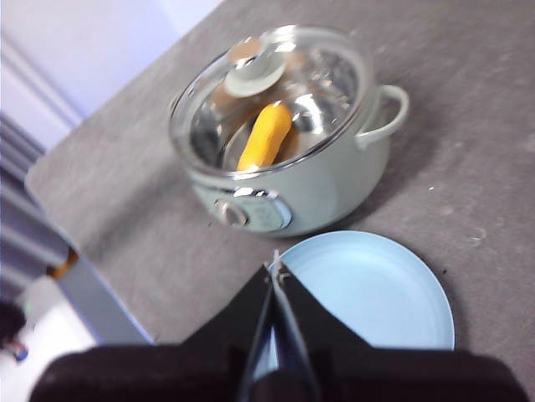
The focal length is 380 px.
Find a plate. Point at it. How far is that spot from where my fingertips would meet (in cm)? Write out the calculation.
Where the fingertips would meet: at (273, 272), depth ≈ 13.4 cm
Plate: at (370, 282), depth ≈ 39.1 cm
Ahead = object depth − fingertip depth = 39.1 − 13.4 = 25.7 cm
Right of the fingertips ≈ 10.0 cm
Down from the fingertips ≈ 6.0 cm
Straight-line distance = √(ahead² + right² + down²) = √(25.7² + 10.0² + 6.0²) = 28.2 cm
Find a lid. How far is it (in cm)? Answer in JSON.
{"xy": [311, 69], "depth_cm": 47.9}
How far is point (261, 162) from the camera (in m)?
0.449
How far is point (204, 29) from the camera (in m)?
0.879
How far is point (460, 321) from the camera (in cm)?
34.8
